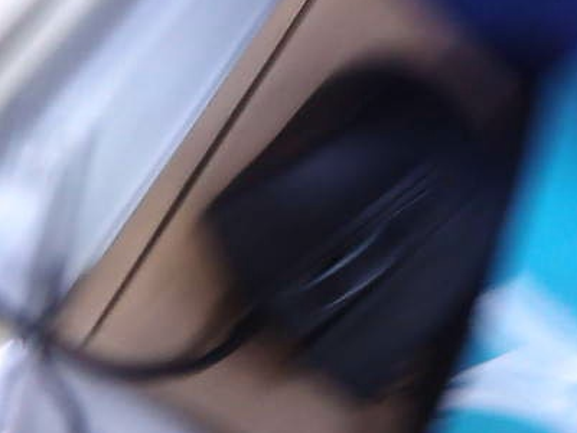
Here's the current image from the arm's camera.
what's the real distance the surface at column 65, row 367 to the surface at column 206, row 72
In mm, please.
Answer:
103
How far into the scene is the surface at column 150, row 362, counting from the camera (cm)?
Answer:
16
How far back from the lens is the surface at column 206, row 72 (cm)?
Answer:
22
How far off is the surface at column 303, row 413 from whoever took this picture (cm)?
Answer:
18
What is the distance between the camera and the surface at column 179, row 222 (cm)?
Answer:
17
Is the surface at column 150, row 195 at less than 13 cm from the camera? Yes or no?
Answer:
no
